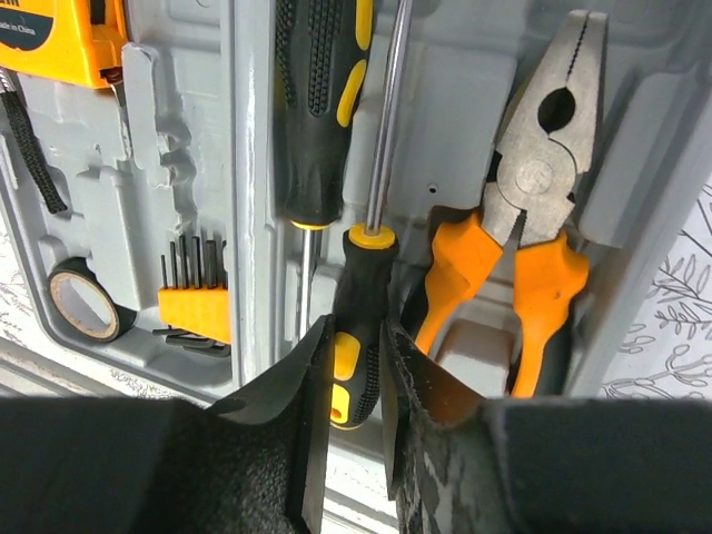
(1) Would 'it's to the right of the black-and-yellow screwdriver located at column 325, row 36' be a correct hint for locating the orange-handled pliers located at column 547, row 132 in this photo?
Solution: yes
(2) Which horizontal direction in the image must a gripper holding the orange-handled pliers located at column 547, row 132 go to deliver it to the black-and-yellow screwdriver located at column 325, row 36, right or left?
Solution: left
